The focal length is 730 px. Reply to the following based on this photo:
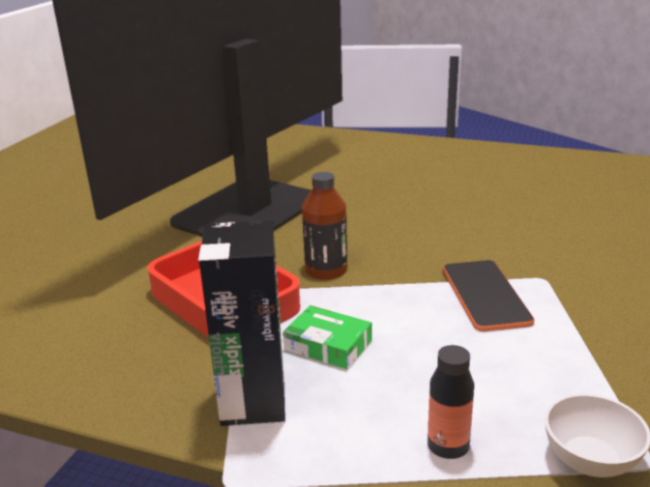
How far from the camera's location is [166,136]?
101.1 centimetres

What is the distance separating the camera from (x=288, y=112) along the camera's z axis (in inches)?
48.71

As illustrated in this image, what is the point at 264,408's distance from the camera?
74.3 cm

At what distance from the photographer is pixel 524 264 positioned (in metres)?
1.030

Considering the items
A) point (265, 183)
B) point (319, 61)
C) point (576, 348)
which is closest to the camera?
point (576, 348)

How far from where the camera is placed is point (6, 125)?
4.986 ft

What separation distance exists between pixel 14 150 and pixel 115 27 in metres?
0.735

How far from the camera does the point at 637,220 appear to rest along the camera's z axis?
3.732ft

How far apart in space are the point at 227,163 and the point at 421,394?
0.757 m

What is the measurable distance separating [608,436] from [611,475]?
2.45 inches

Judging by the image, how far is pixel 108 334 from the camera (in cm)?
90.8

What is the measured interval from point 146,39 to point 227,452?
1.765 feet

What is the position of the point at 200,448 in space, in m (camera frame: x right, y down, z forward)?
(-0.125, 0.206, 0.727)

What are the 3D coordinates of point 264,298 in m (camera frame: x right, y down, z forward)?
(-0.057, 0.051, 0.681)

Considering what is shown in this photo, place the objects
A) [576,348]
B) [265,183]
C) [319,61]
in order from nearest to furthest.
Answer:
[576,348], [265,183], [319,61]

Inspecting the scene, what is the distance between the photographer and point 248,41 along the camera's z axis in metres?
1.084

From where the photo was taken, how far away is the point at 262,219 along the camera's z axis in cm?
116.1

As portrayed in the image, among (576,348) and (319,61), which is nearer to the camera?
(576,348)

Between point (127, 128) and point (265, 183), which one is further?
point (265, 183)

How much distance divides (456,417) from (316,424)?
0.497ft

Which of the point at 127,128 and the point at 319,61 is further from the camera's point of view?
the point at 319,61

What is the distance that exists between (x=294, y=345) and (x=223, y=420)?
0.459 feet

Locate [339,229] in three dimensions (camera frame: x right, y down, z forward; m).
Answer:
(0.020, -0.019, 0.981)
